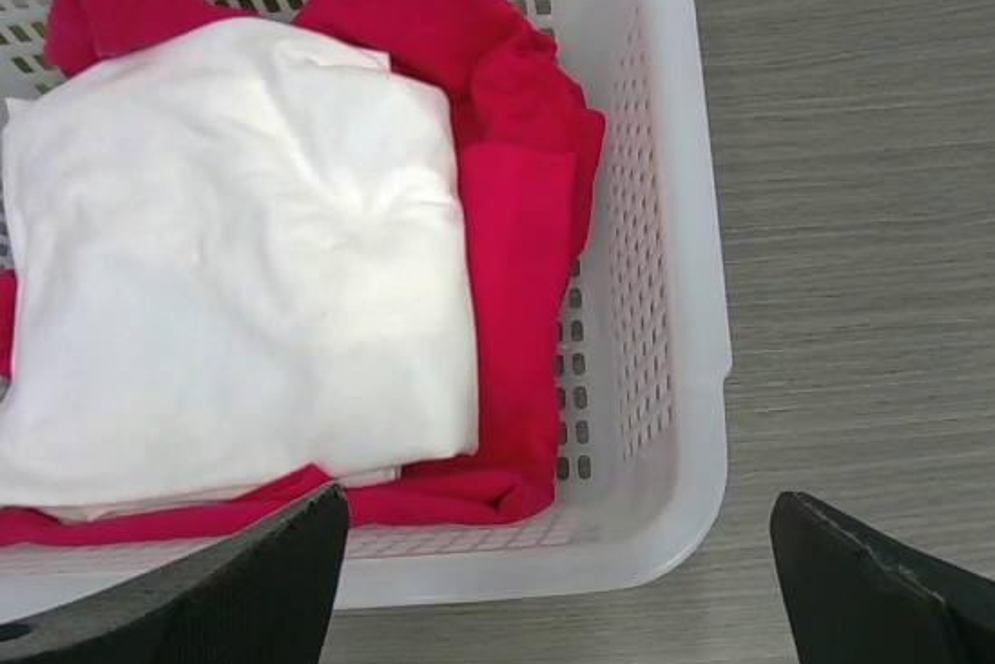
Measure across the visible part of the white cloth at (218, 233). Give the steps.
Actual span ≈ 18.6 cm
Opposite edges: (198, 31), (245, 491)
Span in pixels = √((245 - 198)² + (491 - 31)²) = 462 px
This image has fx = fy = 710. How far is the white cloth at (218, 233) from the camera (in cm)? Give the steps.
Depth = focal length · actual span / span in pixels = 710 · 18.6 / 462 = 28.6 cm
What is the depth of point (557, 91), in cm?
30.2
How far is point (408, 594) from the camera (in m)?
0.21
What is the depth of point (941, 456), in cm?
30.6
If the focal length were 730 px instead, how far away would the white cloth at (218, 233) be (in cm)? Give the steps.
Depth = focal length · actual span / span in pixels = 730 · 18.6 / 462 = 29.4 cm
